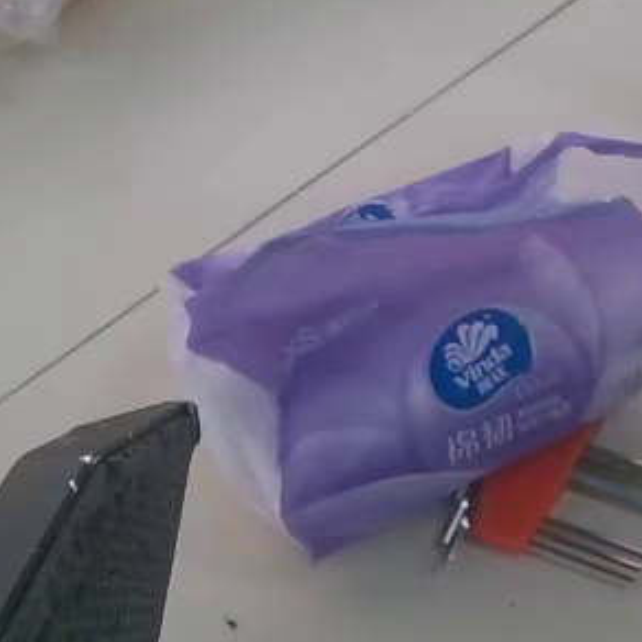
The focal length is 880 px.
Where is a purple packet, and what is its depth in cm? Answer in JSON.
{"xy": [429, 333], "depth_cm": 21.1}
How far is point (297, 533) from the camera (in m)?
0.213
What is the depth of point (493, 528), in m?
0.230
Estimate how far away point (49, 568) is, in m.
0.065
